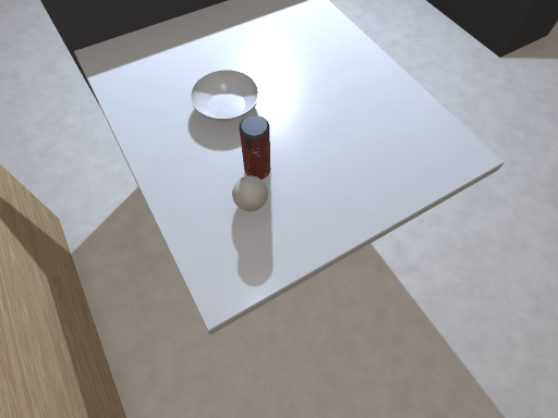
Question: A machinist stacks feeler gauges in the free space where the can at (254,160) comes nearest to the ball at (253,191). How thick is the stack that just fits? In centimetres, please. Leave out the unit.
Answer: 1.8

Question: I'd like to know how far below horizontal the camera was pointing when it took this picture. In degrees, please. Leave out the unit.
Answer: 61

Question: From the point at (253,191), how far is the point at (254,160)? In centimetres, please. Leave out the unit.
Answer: 6.3

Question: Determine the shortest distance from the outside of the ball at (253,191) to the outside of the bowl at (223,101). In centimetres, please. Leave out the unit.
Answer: 15.4

